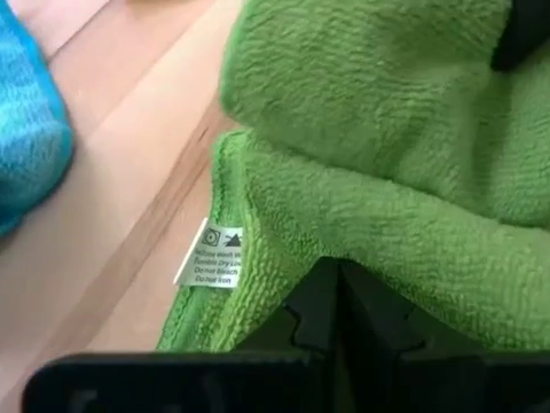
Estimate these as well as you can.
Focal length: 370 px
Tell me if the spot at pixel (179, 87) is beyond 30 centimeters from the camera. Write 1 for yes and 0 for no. 0
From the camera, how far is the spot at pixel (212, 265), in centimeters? Around 9.7 centimeters
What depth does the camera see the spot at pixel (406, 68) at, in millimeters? Around 86 millimeters
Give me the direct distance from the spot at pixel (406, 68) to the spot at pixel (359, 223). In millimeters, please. Around 39 millimeters
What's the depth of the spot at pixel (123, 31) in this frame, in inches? Around 5.8 inches
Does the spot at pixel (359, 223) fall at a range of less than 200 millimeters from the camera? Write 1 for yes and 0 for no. 1
